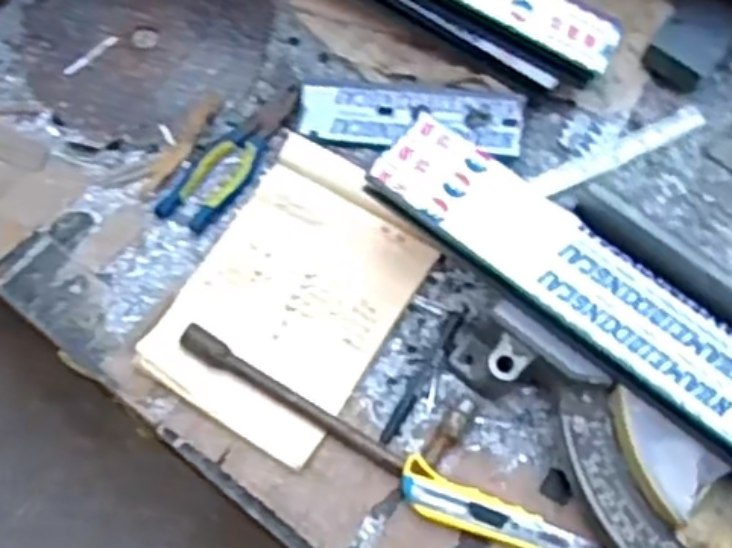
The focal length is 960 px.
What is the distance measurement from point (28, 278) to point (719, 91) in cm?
66.6

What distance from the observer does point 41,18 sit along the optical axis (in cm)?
96.7

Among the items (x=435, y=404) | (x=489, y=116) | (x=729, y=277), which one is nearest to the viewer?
(x=729, y=277)

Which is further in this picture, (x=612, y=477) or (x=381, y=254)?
(x=381, y=254)

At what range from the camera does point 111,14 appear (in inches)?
38.85

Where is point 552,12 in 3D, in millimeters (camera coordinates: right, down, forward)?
(166, -235, 900)

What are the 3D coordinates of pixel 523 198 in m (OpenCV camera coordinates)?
(0.126, -0.061, 0.799)

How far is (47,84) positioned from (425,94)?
0.371 m

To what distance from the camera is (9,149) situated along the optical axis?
2.921ft

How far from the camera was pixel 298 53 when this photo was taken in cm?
97.5

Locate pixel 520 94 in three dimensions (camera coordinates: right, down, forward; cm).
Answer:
(14.4, -16.8, 93.6)

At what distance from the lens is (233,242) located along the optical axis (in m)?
0.861

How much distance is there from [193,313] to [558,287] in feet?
1.015

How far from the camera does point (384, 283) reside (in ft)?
2.812

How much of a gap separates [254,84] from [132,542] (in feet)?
2.658

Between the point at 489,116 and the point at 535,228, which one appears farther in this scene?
the point at 489,116

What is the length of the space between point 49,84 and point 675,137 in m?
0.604

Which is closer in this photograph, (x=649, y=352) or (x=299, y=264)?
(x=649, y=352)

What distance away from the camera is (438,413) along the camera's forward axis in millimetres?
828

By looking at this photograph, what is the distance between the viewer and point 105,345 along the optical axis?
2.697 feet

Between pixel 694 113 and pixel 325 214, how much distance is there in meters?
0.367

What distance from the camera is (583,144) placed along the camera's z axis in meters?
0.942

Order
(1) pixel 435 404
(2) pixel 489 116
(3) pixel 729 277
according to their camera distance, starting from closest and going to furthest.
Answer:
(3) pixel 729 277 → (1) pixel 435 404 → (2) pixel 489 116
